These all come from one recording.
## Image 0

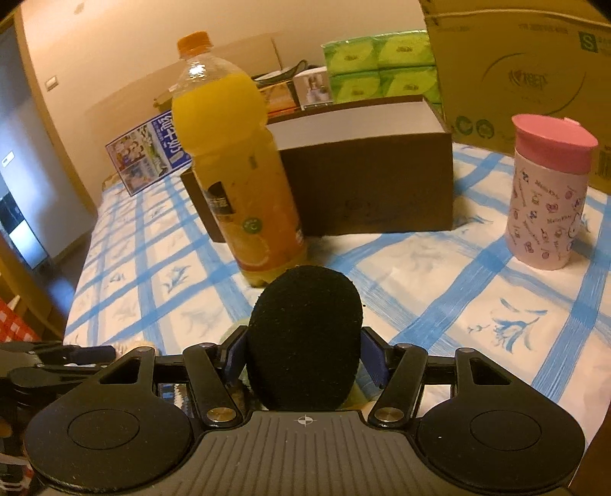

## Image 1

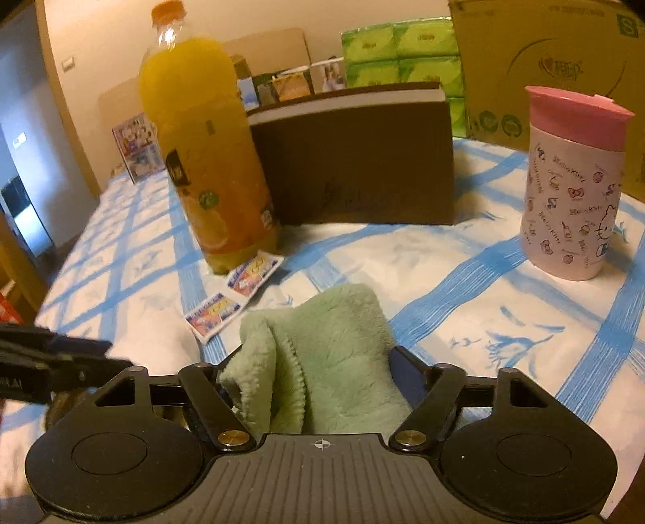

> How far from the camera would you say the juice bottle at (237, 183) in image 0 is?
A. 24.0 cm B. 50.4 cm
A.
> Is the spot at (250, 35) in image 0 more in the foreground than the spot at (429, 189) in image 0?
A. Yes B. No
B.
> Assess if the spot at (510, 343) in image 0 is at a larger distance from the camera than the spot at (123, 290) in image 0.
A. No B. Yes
A.
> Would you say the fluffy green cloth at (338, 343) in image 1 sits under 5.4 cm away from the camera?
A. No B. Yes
A.
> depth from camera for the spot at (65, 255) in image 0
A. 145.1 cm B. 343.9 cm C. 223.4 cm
C.
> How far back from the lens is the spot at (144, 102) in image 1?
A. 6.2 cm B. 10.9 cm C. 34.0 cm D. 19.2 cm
D.
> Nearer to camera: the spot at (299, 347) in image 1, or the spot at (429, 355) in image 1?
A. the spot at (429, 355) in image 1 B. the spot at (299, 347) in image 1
B.
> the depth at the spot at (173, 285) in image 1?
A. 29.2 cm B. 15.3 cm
A.
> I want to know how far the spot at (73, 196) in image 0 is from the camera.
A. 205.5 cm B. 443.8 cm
A.
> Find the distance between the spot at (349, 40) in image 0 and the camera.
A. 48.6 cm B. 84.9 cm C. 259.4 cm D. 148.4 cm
A.
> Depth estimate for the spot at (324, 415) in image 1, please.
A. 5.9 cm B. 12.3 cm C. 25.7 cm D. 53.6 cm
B.
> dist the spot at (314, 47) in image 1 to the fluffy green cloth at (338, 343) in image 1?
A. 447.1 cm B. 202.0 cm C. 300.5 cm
B.
